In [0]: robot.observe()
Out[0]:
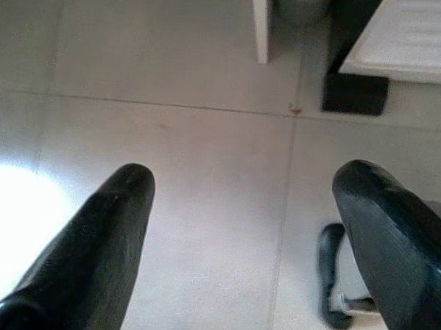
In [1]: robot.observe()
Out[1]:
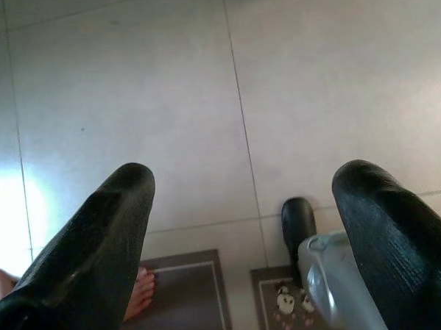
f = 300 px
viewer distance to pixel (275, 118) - 25.6 inches
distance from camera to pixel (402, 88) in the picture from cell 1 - 24.4 inches
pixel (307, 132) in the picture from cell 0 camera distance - 23.0 inches
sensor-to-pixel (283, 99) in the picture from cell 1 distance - 25.6 inches
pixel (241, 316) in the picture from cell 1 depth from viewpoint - 25.3 inches
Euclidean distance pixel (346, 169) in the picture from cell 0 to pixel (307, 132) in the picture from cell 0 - 20.0 inches
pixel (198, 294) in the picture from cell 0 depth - 23.1 inches
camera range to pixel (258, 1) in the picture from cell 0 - 16.1 inches
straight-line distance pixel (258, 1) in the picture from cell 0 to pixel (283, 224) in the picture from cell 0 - 15.2 inches
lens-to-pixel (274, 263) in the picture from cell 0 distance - 22.6 inches
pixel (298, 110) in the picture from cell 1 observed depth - 25.3 inches
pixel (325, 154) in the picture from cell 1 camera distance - 24.9 inches
